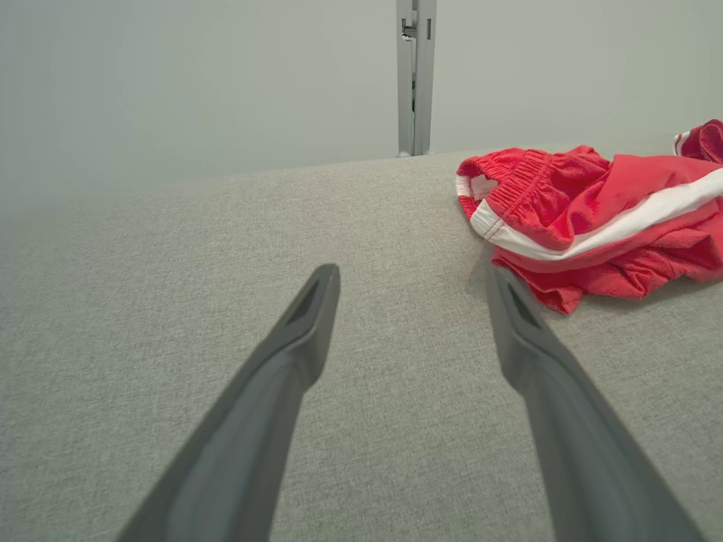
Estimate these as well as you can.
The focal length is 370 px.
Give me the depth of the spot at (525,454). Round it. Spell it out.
Seventeen centimetres.
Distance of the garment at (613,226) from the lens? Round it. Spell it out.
Twenty-one centimetres.
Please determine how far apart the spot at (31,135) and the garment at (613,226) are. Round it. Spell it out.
Ninety-three centimetres.
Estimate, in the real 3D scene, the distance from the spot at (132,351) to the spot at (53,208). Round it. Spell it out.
Twenty-nine centimetres.
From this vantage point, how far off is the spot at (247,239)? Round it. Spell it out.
Thirty-two centimetres.
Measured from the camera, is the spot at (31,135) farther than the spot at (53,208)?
Yes.
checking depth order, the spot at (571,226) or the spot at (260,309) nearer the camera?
The spot at (571,226).
